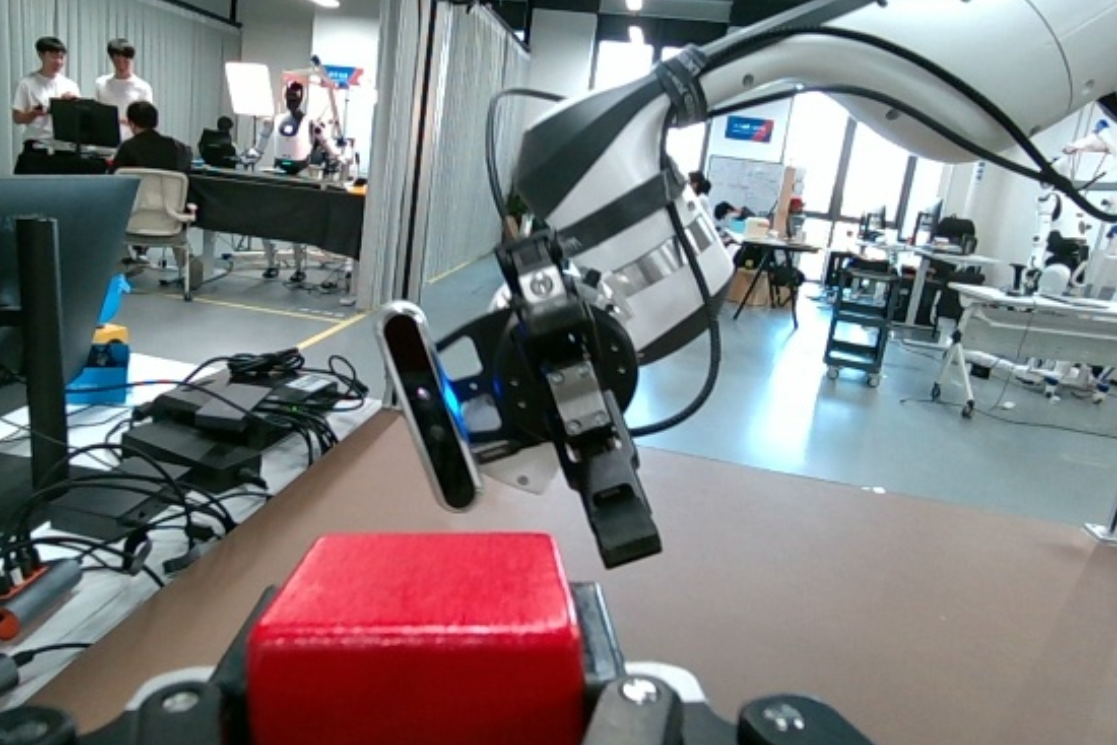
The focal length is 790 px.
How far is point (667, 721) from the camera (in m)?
0.109
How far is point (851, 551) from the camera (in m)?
1.080
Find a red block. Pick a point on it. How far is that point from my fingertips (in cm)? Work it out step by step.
Where the fingertips would meet: at (434, 625), depth ≈ 16.4 cm
Red block: at (419, 664), depth ≈ 11.5 cm
Ahead = object depth − fingertip depth = 11.5 − 16.4 = -4.9 cm
Right of the fingertips ≈ 0.1 cm
Down from the fingertips ≈ -1.3 cm
Distance = √(ahead² + right² + down²) = √((-4.9)² + 0.1² + (-1.3)²) = 5.1 cm
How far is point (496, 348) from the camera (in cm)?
40.0
